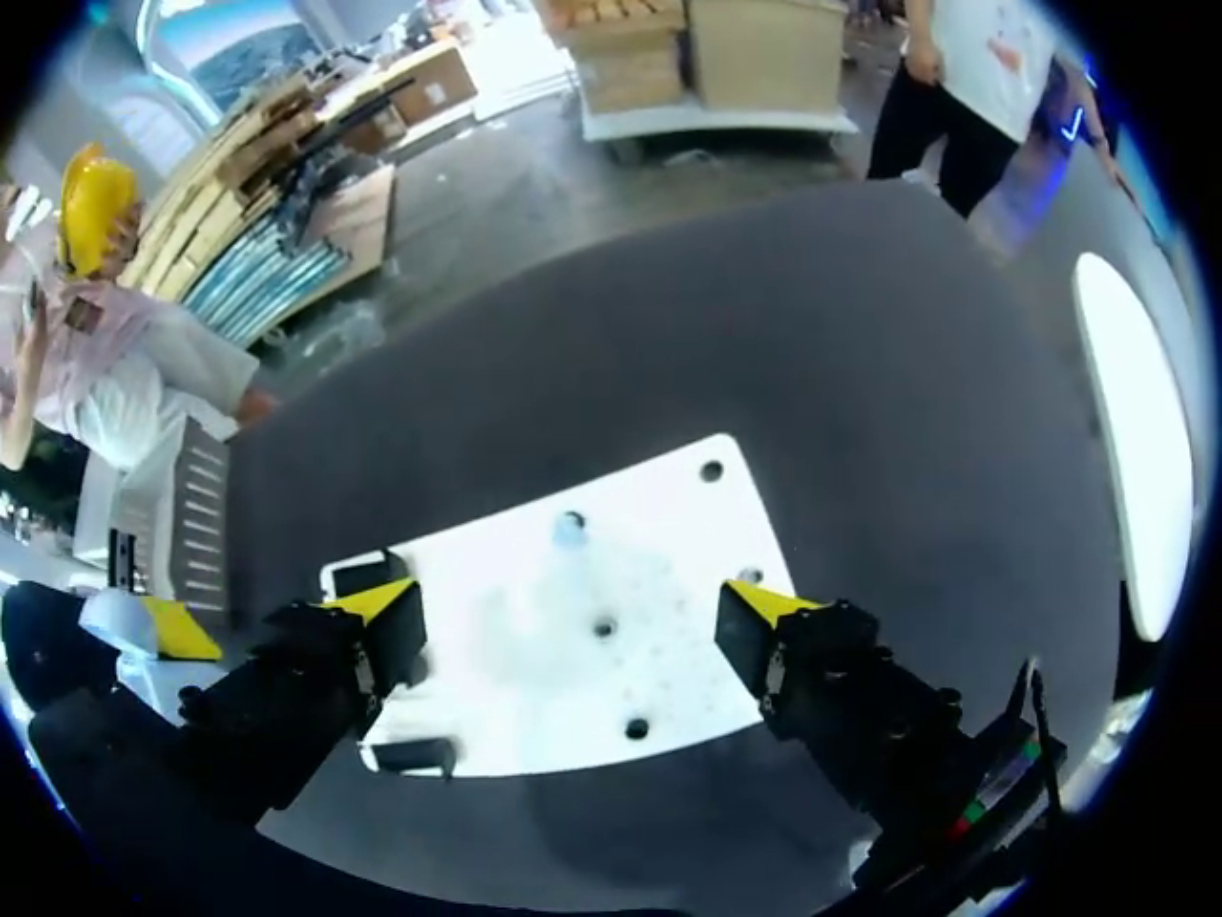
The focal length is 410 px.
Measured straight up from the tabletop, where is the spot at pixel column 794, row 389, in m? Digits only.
0.000
